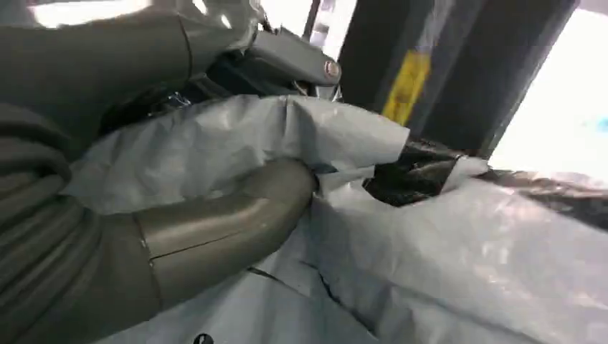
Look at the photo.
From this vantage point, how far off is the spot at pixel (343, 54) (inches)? 10.7 inches
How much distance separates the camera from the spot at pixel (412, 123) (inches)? 10.4 inches
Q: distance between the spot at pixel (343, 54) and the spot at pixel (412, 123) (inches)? 3.4 inches
